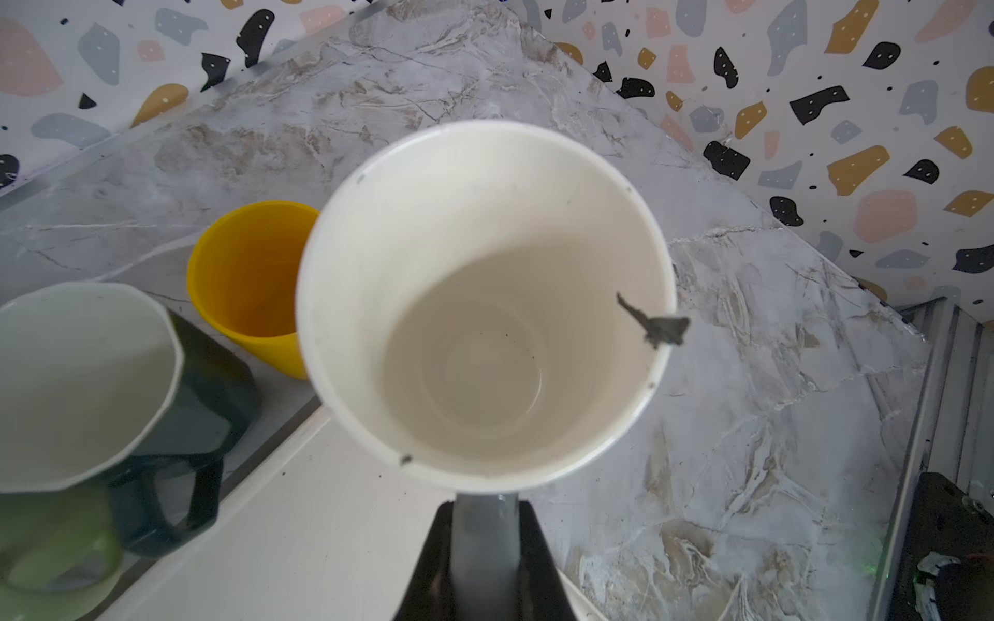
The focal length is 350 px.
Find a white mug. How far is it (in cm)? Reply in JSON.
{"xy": [467, 210], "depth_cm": 10.4}
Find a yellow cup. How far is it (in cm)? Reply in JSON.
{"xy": [243, 268], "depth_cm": 21.3}
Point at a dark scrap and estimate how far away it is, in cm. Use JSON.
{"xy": [664, 328], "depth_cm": 7.0}
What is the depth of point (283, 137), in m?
0.33
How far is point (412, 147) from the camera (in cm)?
8.6
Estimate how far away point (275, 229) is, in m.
0.21
